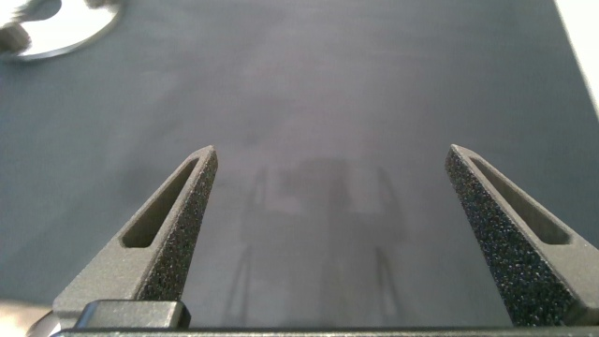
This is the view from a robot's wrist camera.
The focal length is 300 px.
deeper of the disc seen at (57, 37) and the surface at (69, 190):
disc seen at (57, 37)
depth at the surface at (562, 267) (millimeters):
70
3D dist the surface at (562, 267) to the disc seen at (57, 37) (millimeters):
420
d(the surface at (128, 241), the surface at (69, 190)) (millimeters):
221
viewer distance to the surface at (466, 29) (millimeters):
350
depth to the surface at (388, 252) (millimeters):
235
